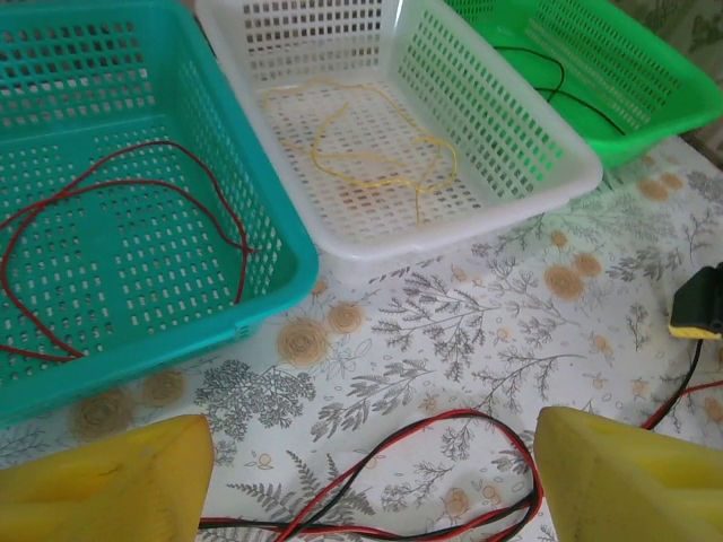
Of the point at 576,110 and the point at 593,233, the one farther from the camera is the point at 576,110.
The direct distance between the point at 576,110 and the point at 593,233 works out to 21.6 centimeters.
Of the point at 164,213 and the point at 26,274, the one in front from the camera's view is the point at 26,274.
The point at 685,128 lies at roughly 44.2 centimeters from the camera.
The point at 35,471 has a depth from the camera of 6.9 centimeters.
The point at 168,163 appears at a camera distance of 42.8 centimeters.
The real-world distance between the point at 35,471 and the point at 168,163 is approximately 40.9 centimeters.
